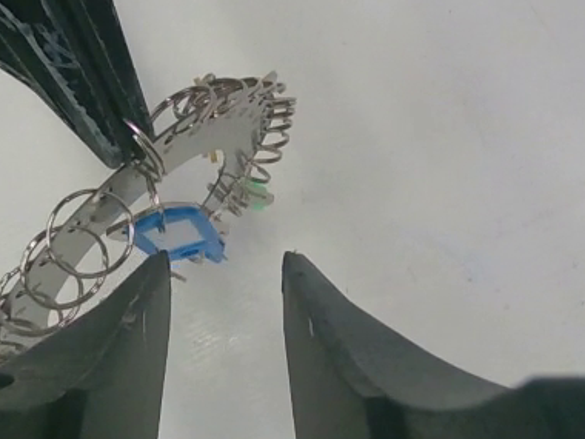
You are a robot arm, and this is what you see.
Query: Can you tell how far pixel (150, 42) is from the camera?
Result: 42.6 centimeters
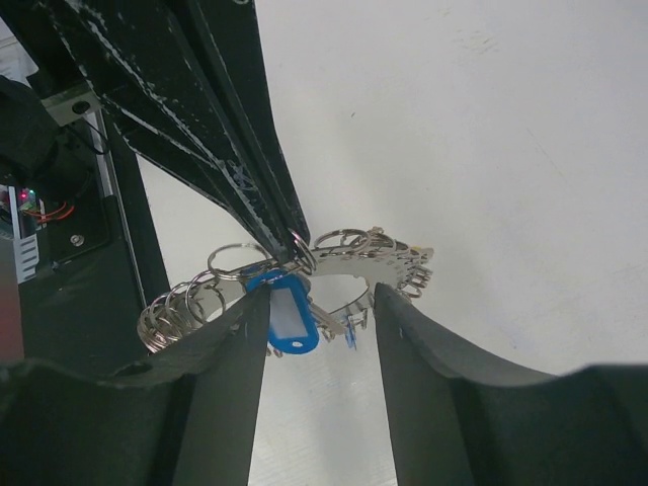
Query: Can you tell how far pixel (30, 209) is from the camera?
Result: 48.1 centimeters
